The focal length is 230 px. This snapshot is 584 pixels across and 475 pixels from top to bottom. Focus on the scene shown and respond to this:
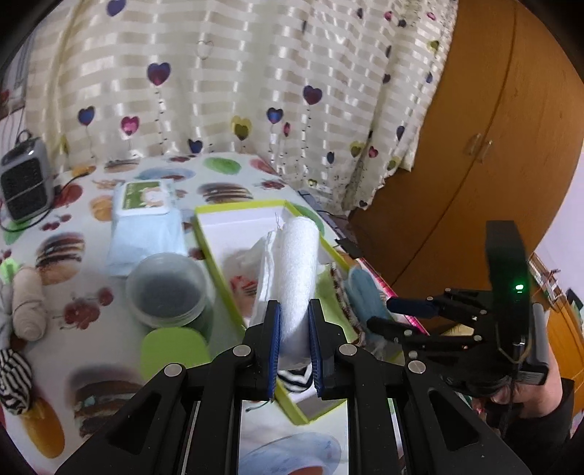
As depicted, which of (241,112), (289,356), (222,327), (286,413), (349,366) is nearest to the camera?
(349,366)

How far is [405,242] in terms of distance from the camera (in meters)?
0.916

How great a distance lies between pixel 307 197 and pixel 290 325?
2.338ft

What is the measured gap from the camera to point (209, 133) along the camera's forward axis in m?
0.522

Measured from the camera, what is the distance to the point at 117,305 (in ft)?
0.583

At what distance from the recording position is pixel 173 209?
8.74 inches

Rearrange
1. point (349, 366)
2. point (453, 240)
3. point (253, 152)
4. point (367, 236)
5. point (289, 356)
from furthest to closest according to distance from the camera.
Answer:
1. point (367, 236)
2. point (453, 240)
3. point (253, 152)
4. point (289, 356)
5. point (349, 366)

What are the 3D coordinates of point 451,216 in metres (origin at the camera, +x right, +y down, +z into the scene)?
(0.632, -0.124, 0.720)

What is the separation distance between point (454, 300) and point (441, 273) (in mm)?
767

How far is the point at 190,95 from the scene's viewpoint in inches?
16.22

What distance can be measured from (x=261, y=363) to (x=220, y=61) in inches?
23.63

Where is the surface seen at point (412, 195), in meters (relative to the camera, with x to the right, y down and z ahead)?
(0.518, -0.226, 0.848)

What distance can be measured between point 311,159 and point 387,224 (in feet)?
1.556

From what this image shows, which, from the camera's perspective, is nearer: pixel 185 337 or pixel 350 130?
pixel 185 337

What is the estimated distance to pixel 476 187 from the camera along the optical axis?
608 millimetres

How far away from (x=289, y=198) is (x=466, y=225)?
0.715m

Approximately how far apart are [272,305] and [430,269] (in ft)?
3.094

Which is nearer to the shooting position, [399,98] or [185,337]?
[185,337]

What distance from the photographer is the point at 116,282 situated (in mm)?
195

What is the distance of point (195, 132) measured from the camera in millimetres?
496

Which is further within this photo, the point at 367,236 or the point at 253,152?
the point at 367,236

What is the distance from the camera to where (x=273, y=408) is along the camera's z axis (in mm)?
161

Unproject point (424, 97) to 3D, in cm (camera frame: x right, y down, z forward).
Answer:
(52.3, -59.3, 62.0)
